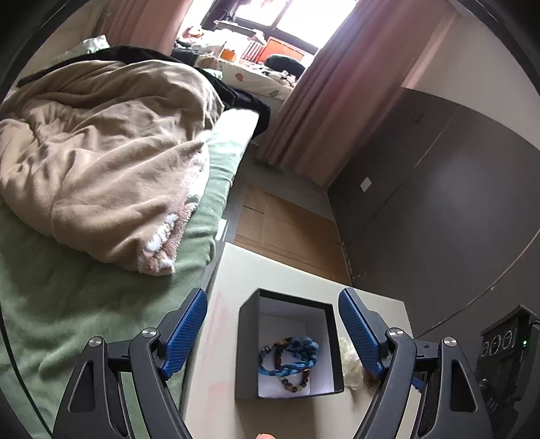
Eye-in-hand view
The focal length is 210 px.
> Who's closer to the camera, the spot at (326,267) or the spot at (143,202)?
spot at (143,202)
> From the camera, how far is the spot at (276,343) (centimetres)? Leave out the unit.
23.3
> What depth would a depth sensor at the camera report for the spot at (238,320) (centimetres)? Leave out the unit.
23.5
> For the log: distance between the spot at (300,169) and the spot at (143,202) (centimetres)? Leave out the unit.
148.2
> Estimate the camera's range to the spot at (191,123). Measure in centimetres. Leave out the unit.
40.0
> Okay, the spot at (300,169) versus the spot at (252,220): which one's closer to the camera?
spot at (252,220)
> How far are the spot at (191,123) and the spot at (252,220) from each other (centimetres)? Leave out the unit.
71.1
> The spot at (276,343) from the spot at (326,267), distance (centimetres)? Leave out the unit.
90.4
